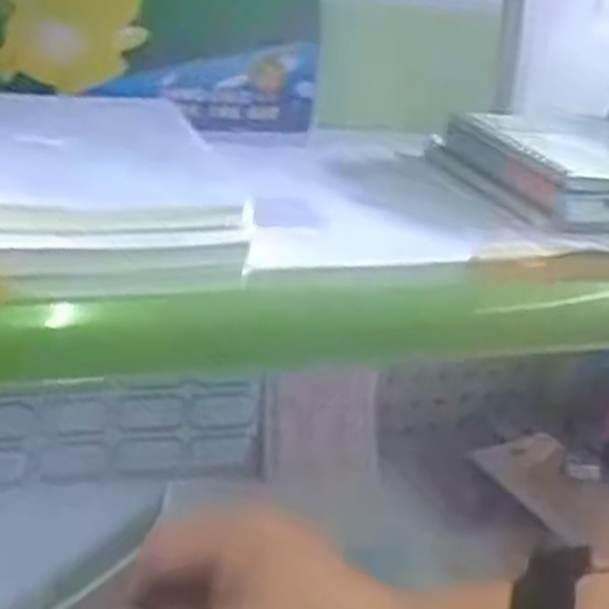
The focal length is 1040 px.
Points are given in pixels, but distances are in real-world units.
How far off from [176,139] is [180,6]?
171 mm

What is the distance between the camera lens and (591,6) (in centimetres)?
79.3

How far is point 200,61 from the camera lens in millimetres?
687

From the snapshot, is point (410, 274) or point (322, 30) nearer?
point (410, 274)

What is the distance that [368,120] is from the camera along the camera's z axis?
0.751 metres

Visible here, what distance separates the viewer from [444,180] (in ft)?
1.936

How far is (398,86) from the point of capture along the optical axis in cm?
74.1

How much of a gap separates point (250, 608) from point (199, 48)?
1.383 ft

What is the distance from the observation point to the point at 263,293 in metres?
0.419

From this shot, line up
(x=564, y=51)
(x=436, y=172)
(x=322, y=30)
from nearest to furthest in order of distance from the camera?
(x=436, y=172) → (x=322, y=30) → (x=564, y=51)

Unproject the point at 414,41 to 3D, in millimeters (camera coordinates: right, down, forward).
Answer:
(79, -189, 737)

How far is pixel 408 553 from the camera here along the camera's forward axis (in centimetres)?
76.8

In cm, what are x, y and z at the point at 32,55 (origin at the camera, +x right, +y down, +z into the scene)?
(-17.1, -15.7, 65.5)

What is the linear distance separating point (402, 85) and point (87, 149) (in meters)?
0.313

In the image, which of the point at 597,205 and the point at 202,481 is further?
the point at 202,481

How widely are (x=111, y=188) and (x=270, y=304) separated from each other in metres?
0.089

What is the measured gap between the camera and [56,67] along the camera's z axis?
2.171ft

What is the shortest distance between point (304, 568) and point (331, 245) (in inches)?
6.27

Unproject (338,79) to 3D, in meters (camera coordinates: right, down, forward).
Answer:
(0.024, -0.159, 0.729)

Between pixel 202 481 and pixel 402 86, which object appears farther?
pixel 202 481

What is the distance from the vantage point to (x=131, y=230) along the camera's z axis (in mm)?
416

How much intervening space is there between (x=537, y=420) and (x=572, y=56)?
0.970 feet

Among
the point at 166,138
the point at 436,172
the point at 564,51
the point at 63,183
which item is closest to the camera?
the point at 63,183
